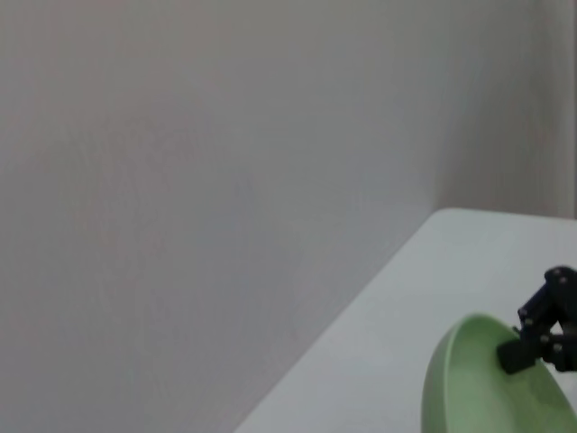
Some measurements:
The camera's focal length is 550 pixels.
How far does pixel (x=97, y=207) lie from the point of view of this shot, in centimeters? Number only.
42.1
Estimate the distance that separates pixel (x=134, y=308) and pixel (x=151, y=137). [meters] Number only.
0.143
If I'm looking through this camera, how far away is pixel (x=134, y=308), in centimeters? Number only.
45.9
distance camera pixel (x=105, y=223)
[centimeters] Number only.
42.8
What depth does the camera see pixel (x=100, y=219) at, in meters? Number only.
0.424
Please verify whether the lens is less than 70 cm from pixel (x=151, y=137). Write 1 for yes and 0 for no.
1
